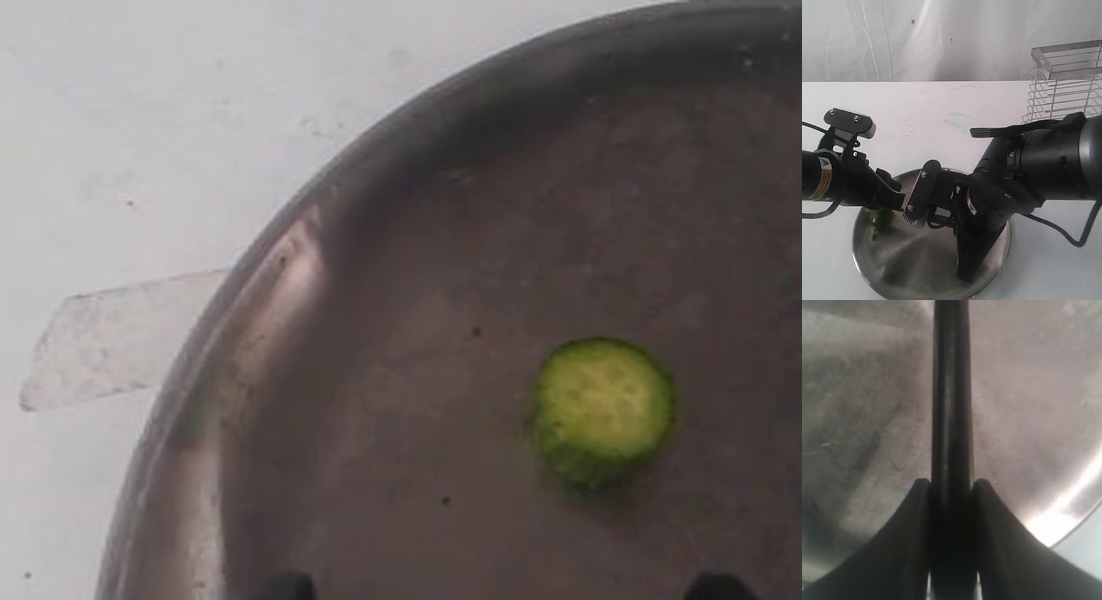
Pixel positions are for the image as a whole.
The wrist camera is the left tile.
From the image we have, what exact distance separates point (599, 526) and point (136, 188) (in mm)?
106

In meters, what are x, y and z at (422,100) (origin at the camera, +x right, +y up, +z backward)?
(0.004, 0.038, -0.222)

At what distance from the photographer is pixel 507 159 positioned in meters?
0.226

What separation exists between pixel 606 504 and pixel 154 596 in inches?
3.06

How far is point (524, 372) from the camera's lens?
213 millimetres

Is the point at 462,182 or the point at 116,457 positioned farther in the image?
the point at 462,182

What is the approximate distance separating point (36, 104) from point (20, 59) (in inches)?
0.42

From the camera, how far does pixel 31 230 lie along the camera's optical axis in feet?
0.720

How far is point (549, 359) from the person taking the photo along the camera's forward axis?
0.662ft

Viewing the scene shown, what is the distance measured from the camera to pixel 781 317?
220 millimetres

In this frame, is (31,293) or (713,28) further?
(713,28)

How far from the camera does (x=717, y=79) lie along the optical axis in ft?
0.772

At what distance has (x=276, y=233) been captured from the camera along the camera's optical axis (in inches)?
8.35

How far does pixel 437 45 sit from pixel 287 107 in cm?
3.4

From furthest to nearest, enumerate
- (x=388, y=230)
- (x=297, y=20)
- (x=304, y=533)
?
(x=297, y=20) → (x=388, y=230) → (x=304, y=533)

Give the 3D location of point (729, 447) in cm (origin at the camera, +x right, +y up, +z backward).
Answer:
(6.0, -2.7, -20.9)

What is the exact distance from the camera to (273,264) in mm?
209
